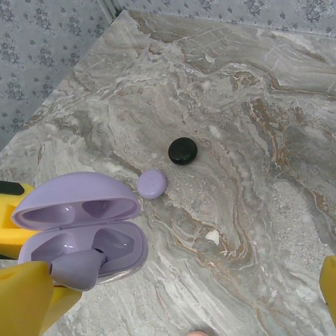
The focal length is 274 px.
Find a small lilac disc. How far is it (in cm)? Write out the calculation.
Location: (152, 184)
Edges: (137, 184), (167, 184)
Span in the image = 167 - 137 = 30 px
Physical span ≈ 5.0 cm
Distance = focal length * physical span / span in the image = 274 * 5.0 / 30 = 45.7 cm
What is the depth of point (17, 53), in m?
0.63
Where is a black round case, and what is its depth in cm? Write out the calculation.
Location: (183, 149)
Edges: (168, 151), (197, 151)
Span in the image = 197 - 168 = 29 px
Physical span ≈ 4.9 cm
Distance = focal length * physical span / span in the image = 274 * 4.9 / 29 = 46.3 cm
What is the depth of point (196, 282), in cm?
36.8
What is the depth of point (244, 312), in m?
0.34
